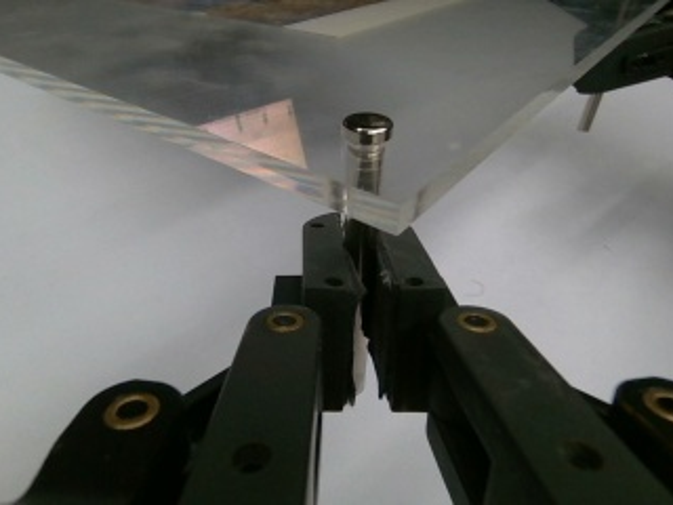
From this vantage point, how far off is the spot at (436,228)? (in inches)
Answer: Somewhere near 9.4 inches.
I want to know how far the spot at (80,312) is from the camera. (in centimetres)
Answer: Looks like 16.7 centimetres.
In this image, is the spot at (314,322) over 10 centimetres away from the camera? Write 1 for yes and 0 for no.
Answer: 0
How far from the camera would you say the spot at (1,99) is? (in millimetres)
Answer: That's 225 millimetres.
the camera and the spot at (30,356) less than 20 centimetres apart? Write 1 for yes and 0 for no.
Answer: 1
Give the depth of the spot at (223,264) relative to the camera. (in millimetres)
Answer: It's about 195 millimetres away.
